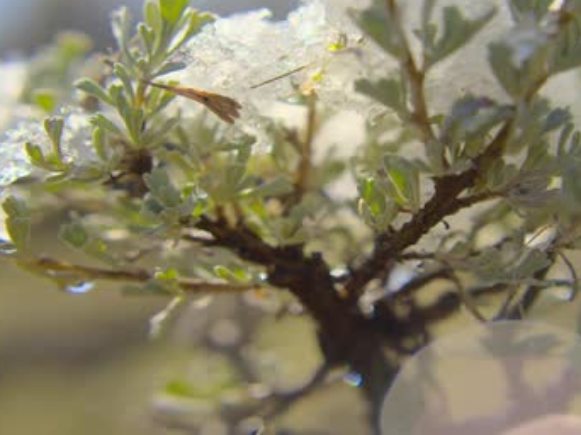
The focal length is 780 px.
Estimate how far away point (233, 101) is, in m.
0.154
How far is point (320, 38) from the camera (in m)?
0.148
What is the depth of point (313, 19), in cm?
15.2
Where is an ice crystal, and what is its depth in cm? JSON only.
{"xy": [330, 22], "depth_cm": 14.2}
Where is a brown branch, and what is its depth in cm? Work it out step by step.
Position in the image: (427, 216)
Opposite edges: (345, 293), (512, 126)
Size in pixels = √((512 − 345)² + (293 − 126)²) = 236 px
Real size ≈ 4.4 cm
Distance from the camera = focal length × real size ÷ size in pixels = 780 × 4.4 ÷ 236 = 14.5 cm
